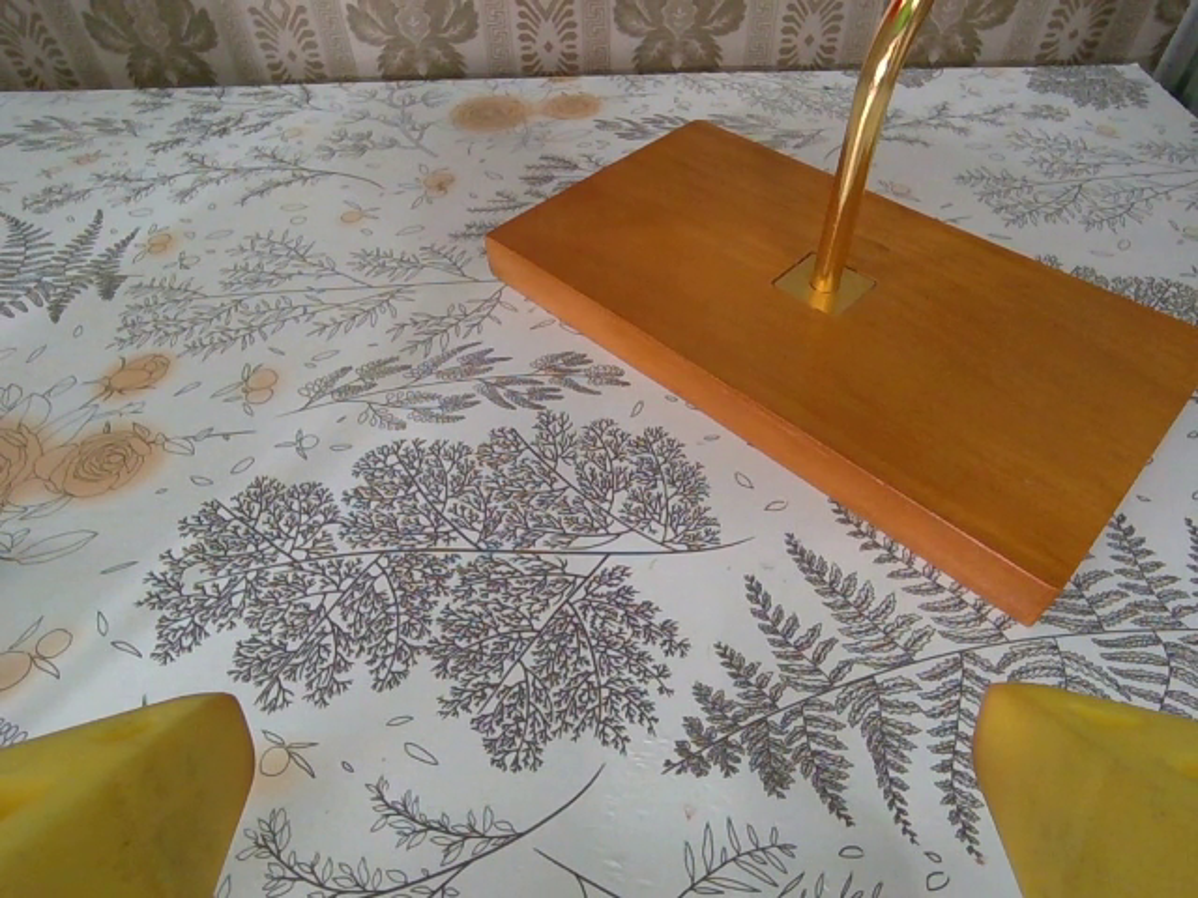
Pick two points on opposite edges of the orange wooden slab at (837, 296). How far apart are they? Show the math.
Real span ≈ 21.1 cm
Opposite edges: (626, 157), (1130, 488)
Apparent span = sqrt((1130 - 626)^2 + (488 - 157)^2) = 603 px
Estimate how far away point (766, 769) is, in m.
0.162
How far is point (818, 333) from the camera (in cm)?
22.8
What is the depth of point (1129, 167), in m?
0.320
